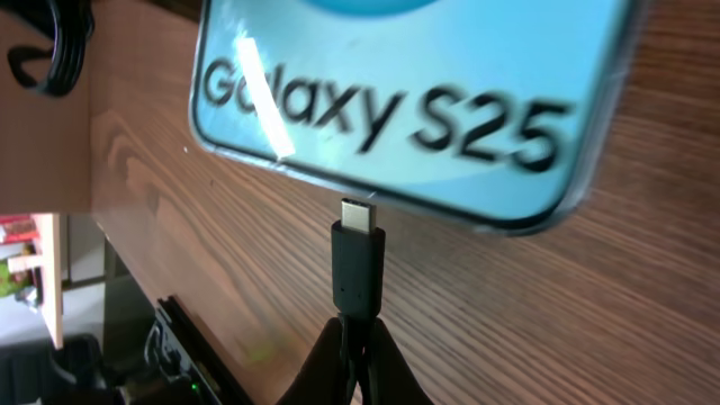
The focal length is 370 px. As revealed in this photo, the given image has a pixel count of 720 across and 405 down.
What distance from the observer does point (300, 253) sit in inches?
11.40

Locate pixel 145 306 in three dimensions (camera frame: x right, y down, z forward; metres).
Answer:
(-1.356, 0.674, 2.327)

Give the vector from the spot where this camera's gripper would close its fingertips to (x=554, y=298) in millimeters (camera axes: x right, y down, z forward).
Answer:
(92, 10, 74)

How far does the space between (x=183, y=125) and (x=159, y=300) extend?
233mm

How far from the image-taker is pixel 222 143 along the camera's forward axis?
0.07 meters

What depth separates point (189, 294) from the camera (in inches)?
17.34

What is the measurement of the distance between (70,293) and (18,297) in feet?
0.70

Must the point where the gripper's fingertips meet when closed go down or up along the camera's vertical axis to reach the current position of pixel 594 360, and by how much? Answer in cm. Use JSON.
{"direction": "down", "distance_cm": 3.5}

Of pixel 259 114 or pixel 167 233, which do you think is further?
pixel 167 233

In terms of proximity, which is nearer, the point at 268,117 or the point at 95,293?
the point at 268,117

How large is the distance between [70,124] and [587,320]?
807 millimetres

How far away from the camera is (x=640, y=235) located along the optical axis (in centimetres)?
14.5

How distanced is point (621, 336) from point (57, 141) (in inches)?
32.52

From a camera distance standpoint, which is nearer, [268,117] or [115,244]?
[268,117]

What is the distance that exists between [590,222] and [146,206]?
0.53 meters

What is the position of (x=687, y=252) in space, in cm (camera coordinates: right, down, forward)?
(12.5, 1.9, 13.6)

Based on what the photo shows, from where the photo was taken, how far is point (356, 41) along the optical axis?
2.11 inches

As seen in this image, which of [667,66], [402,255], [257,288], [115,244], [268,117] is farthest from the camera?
[115,244]

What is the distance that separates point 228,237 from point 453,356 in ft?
0.81

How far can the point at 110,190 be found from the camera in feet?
2.02

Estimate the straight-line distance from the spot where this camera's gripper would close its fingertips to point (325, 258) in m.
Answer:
0.18

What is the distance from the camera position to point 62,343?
2095mm

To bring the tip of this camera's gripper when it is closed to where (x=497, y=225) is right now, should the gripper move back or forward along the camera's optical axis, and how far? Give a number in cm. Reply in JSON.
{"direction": "back", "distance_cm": 4.9}

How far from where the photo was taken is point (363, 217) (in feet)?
0.30

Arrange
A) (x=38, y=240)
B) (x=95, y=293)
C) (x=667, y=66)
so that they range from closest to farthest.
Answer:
(x=667, y=66) → (x=38, y=240) → (x=95, y=293)

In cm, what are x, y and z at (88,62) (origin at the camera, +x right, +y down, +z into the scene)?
(-47.4, -24.6, 63.8)

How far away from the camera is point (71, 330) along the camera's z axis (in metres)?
2.09
